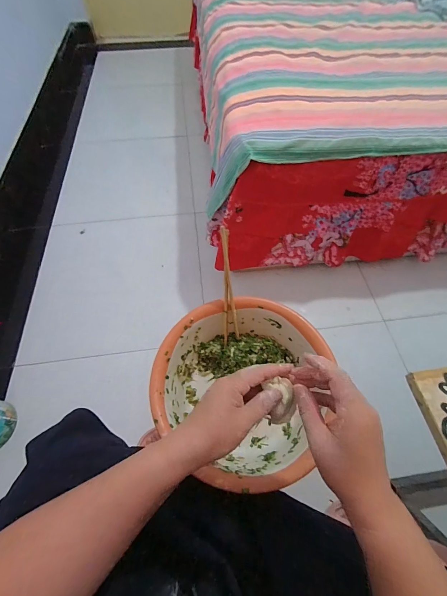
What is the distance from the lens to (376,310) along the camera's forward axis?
957mm

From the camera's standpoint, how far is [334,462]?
249 mm

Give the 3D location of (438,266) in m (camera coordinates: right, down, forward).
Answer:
(0.811, -0.118, 1.054)

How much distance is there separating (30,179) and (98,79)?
31.43 inches

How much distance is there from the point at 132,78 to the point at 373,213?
5.566 ft

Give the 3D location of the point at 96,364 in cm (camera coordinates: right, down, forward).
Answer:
(-38.7, 20.2, 87.6)

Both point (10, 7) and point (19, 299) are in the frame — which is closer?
point (19, 299)

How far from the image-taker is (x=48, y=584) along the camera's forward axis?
22.3cm

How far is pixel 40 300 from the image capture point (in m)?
0.975

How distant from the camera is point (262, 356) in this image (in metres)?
0.538

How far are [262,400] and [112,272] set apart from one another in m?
0.909

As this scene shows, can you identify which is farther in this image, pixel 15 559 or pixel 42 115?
pixel 42 115

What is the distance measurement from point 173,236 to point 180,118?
0.864m

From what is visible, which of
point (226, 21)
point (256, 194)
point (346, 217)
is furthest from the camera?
point (226, 21)

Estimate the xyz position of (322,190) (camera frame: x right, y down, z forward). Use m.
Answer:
(0.261, -0.285, 0.742)

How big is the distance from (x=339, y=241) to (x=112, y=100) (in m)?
1.615

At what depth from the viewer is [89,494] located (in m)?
0.253

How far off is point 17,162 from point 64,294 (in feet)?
2.256

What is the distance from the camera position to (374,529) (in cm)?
23.5

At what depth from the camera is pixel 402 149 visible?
0.685m

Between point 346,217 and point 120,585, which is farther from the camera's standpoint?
point 346,217

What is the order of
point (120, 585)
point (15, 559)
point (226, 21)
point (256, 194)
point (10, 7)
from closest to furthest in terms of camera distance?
point (15, 559) < point (120, 585) < point (256, 194) < point (226, 21) < point (10, 7)

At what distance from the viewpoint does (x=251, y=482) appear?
37.5cm
